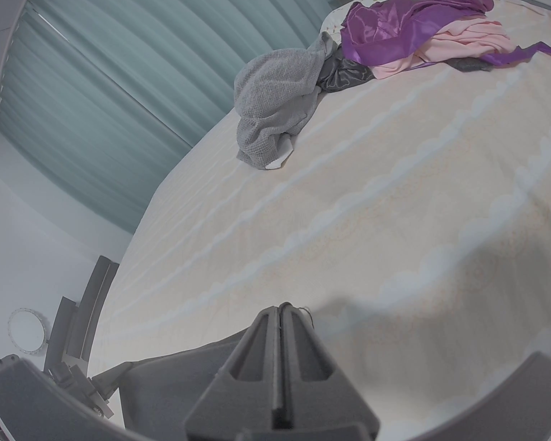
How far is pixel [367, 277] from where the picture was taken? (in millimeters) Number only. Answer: 110
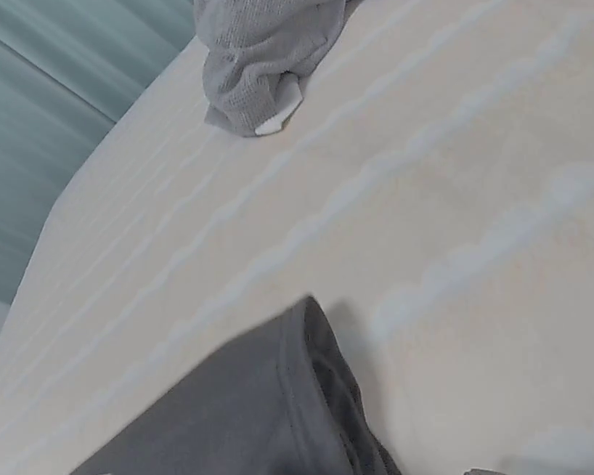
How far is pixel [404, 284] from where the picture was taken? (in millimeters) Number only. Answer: 150
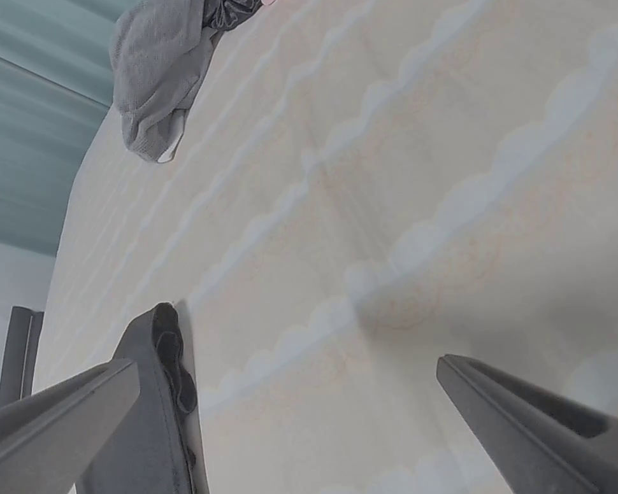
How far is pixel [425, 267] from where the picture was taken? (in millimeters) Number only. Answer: 126
